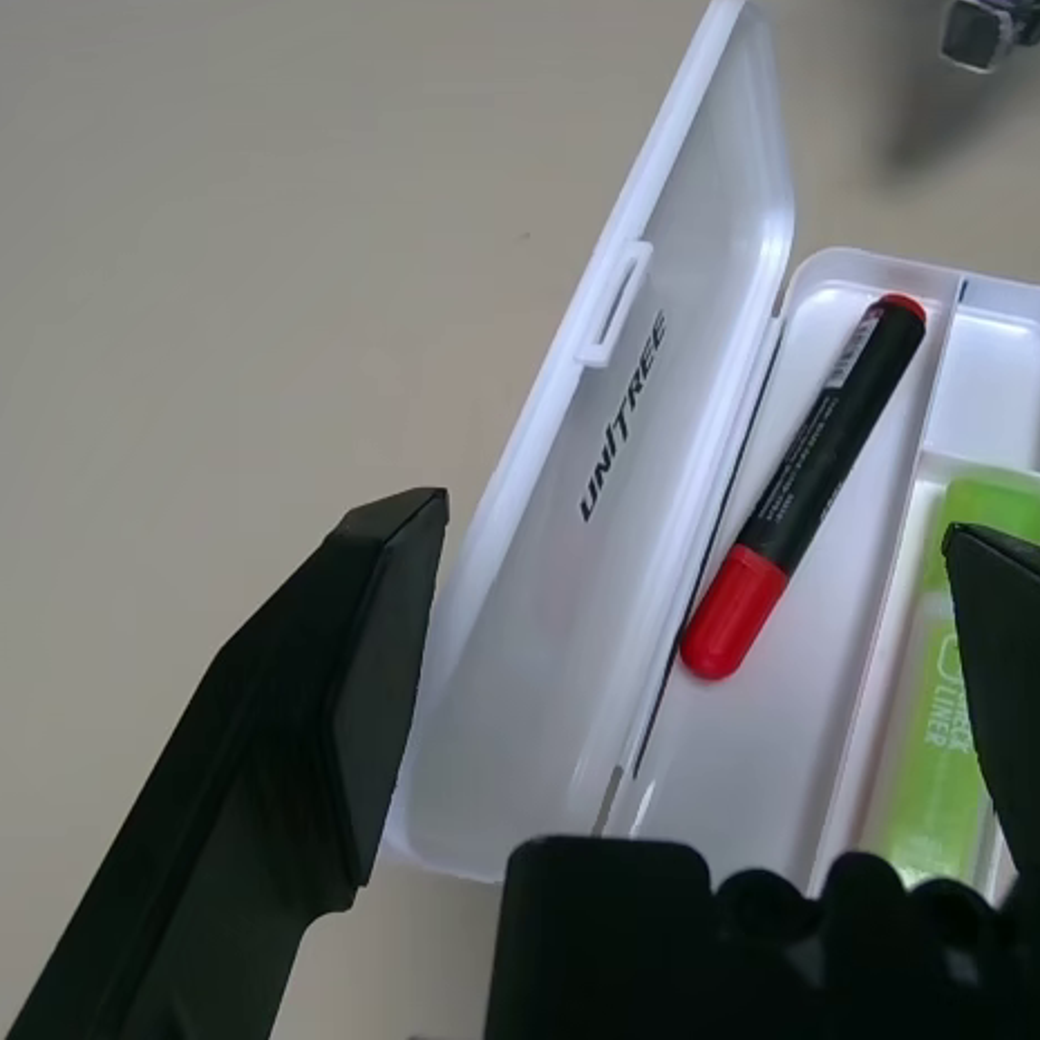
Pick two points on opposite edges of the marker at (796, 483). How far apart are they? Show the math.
Real size ≈ 1.7 cm
Endpoints: (776, 471), (830, 502)
Size in pixels = √((830 - 776)² + (502 - 471)²) = 62 px
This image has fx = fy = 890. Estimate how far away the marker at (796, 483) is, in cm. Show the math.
Distance = focal length × real size / size in pixels = 890 × 1.7 / 62 = 24.4 cm
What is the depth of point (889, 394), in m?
0.250
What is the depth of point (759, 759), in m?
0.219
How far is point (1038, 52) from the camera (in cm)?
30.9
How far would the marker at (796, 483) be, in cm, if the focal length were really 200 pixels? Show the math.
Distance = focal length × real size / size in pixels = 200 × 1.7 / 62 = 5.5 cm
